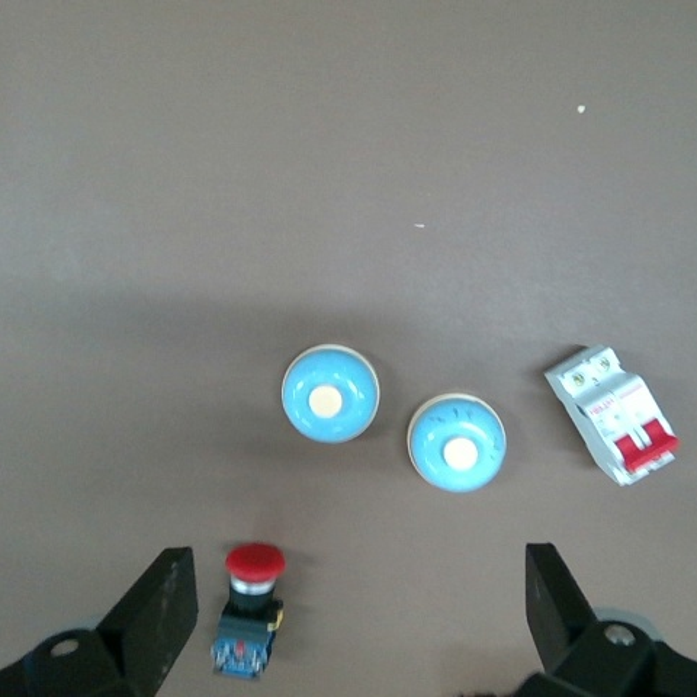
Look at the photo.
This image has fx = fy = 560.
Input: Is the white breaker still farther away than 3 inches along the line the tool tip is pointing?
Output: Yes
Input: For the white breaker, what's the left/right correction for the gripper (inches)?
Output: 5.5 to the right
